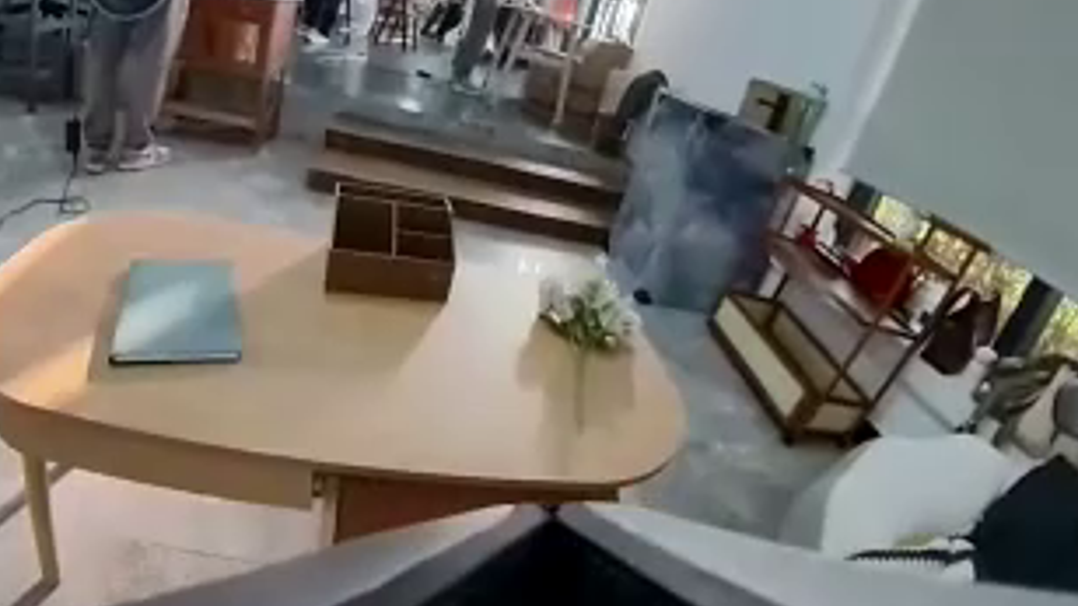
<question>I'm curious how wide the wooden organiser box at (393, 243) is. In cm, please.</question>
<answer>Just about 19.6 centimeters.</answer>
<question>Estimate the distance between the camera and the table at (334, 397). In cm, please.</question>
<answer>56.2 centimeters from the camera.</answer>
<question>The table at (334, 397) is how far from the flower sprig at (589, 317) in cm?</question>
<answer>Approximately 39.9 centimeters.</answer>
